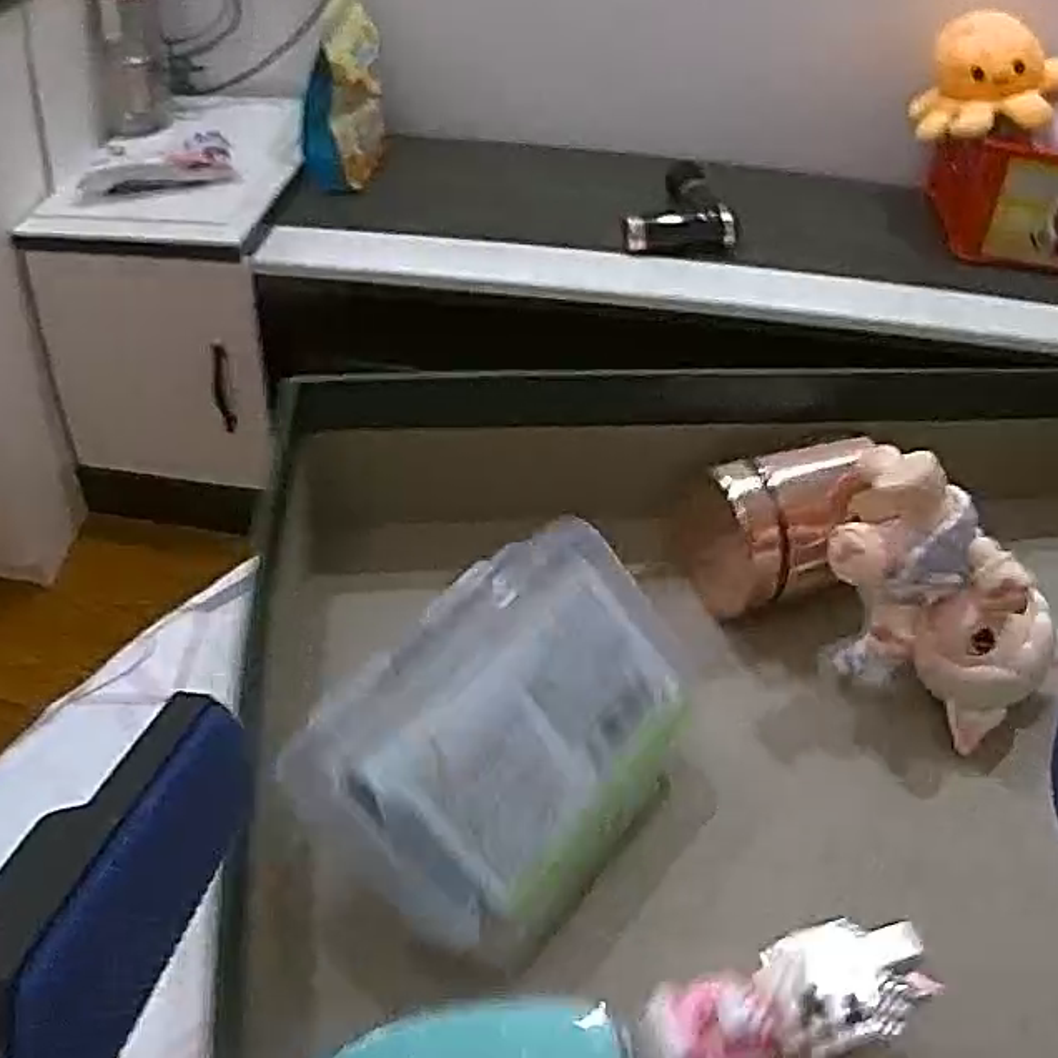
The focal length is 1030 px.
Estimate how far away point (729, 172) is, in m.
1.312
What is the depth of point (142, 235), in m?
1.006
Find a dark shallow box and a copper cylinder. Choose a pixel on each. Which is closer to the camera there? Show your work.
Dark shallow box: pixel (817, 800), depth ≈ 24.7 cm
Copper cylinder: pixel (752, 523), depth ≈ 27.2 cm
Comparison: 24.7 < 27.2
Closer to the camera: dark shallow box
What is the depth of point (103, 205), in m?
1.050
